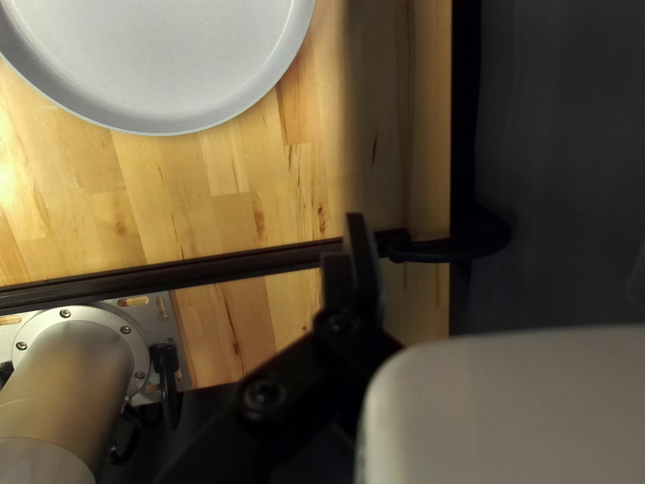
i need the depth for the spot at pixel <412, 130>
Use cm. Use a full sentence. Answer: From the lens, the spot at pixel <412, 130> is about 42.4 centimetres away.
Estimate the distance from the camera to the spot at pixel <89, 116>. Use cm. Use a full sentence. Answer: The distance between the lens and the spot at pixel <89, 116> is 36.2 centimetres.
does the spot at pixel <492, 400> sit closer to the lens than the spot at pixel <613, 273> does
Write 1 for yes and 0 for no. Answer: 1
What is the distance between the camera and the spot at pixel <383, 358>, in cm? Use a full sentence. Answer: The camera sees the spot at pixel <383, 358> at a depth of 9.2 centimetres.
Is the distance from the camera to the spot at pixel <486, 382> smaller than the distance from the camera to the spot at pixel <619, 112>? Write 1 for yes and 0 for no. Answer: 1
